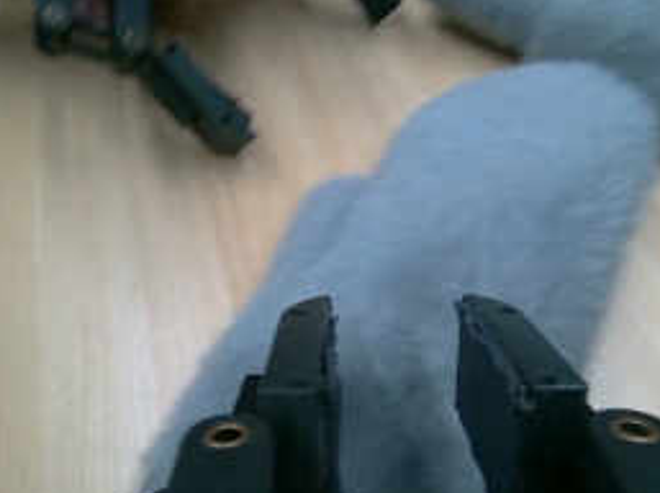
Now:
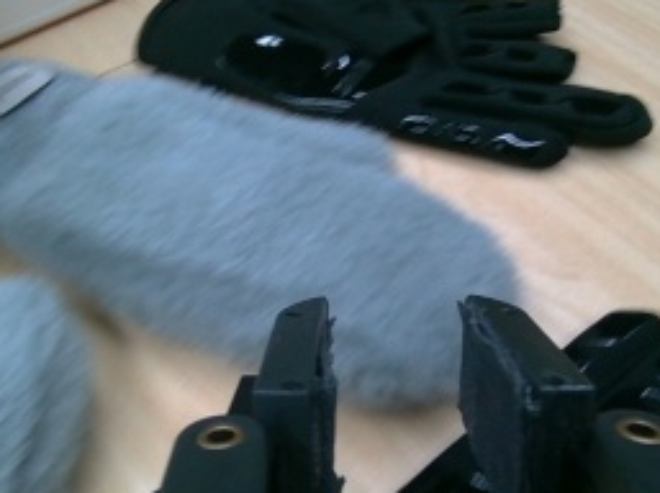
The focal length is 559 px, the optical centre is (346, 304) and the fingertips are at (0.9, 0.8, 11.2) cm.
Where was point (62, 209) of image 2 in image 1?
[629, 14]
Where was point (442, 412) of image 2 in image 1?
out of view
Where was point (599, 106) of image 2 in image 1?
out of view
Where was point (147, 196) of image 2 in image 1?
out of view
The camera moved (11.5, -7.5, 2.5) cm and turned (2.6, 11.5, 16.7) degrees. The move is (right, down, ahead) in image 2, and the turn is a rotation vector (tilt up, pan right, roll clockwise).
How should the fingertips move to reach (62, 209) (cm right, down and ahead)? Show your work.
Match in image 1: (629, 14)
Lens distortion: small
With the camera's turn undone = (629, 14) rotated by (-2.6, -11.5, -16.7) degrees = (415, 14)
Disparity in x = 415 - 62 = 353 px
Pixels from centre = 415 - 346 = 69 px
Depth = (focal length × move right - pixels from centre × move ahead) / disparity = (559 × 11.5 - 69 × 2.5) / 353 = (6428.5 - 172.5) / 353 = 6256 / 353 = 17.7 cm
Right of the camera = (x - centre x) × depth / focal length = (62 - 346) × 17.7 / 559 = -9.0 cm
Down from the camera = (y - centre y) × depth / focal length = (209 - 304) × 17.7 / 559 = -3.0 cm
Offset = (right, down, depth) - fingertips = (-9.0, -3.0, 17.7) - (0.9, 0.8, 11.2) = (-9.9, -3.8, 6.5) cm
Between the fingers? no
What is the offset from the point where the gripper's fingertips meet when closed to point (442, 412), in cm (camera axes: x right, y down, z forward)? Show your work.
Match in image 1: out of view, so can't triangulate
Depth ≈ 16.4 cm
Right of the camera = (x - centre x) × depth / focal length = (442 - 346) × 16.4 / 559 = 2.8 cm
Down from the camera = (y - centre y) × depth / focal length = (412 - 304) × 16.4 / 559 = 3.2 cm
Offset = (right, down, depth) - fingertips = (2.8, 3.2, 16.4) - (0.9, 0.8, 11.2) = (1.9, 2.4, 5.2) cm
Between the fingers? no
